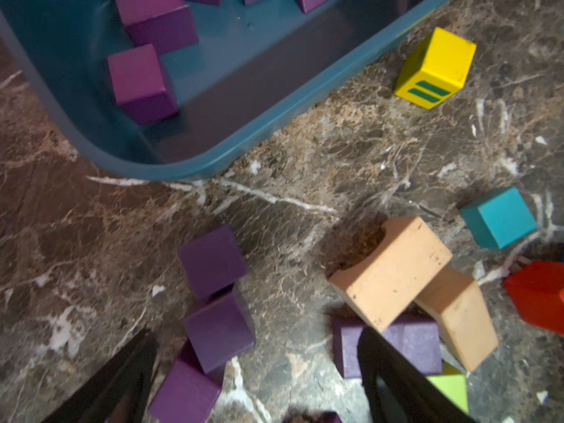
Input: what depth is the marble table seen at <32, 238> at
(Unit: inches) Answer in a sentence.
Output: It's about 5.5in away.
Input: Need depth of the surface at <8, 367> from the camera. (Unit: inches) Tell me briefly.
Output: 5.2in, roughly.
Input: Determine whether the surface at <182, 253> is positioned at a distance of less than 6.5in from the camera.
Output: Yep
Input: Depth to the surface at <334, 153>, please. (Unit: inches) Tell me briefly.
Output: Looks like 6.8in.
Input: Estimate the camera's range to the surface at <281, 41>. (Unit: inches) Tell me briefly.
Output: Looks like 6.6in.
Input: Estimate the distance between the camera and the surface at <82, 197>. (Unit: inches) Tell me briefly.
Output: Close to 5.8in.
Input: Tell me how far it is between the surface at <334, 153> and the marble table seen at <32, 238>. (Unit: inches) Tell me briefly.
Output: About 8.3in, straight-line.
Input: Does the surface at <278, 65> fall at a range of less than 9in from the camera?
Output: Yep
